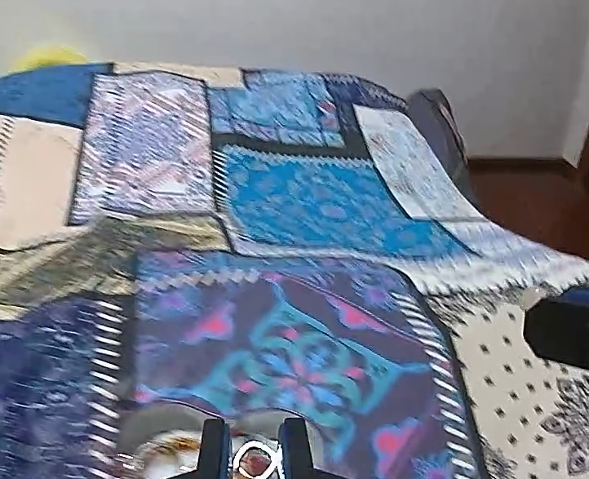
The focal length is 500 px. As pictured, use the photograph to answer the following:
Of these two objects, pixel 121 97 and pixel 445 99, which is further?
pixel 445 99

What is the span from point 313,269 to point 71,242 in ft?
0.823

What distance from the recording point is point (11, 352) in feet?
0.857

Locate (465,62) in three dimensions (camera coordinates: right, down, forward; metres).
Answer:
(0.629, -0.664, 1.698)

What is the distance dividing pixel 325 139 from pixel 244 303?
44.7 cm

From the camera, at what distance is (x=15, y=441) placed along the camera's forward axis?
217mm

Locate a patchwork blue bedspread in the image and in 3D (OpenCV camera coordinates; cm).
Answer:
[306, 209], at (1.4, -3.6, 58.6)

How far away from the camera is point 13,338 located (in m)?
0.272

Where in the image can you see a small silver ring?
(254,462)

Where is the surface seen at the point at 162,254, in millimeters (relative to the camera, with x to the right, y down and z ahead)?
(-98, 10, 367)

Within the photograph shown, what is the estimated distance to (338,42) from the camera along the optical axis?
1514 millimetres

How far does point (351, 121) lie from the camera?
758 mm

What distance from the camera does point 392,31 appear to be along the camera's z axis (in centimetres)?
154.5

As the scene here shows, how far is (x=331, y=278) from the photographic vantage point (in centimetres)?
35.9

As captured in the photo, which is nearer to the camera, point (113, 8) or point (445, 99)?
point (113, 8)

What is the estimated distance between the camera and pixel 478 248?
0.533 meters

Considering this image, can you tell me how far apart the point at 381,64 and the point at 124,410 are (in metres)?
1.567

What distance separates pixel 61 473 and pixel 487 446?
246 mm

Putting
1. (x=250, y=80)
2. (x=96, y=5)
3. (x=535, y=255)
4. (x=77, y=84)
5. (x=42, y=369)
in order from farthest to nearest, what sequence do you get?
(x=96, y=5) → (x=250, y=80) → (x=77, y=84) → (x=535, y=255) → (x=42, y=369)
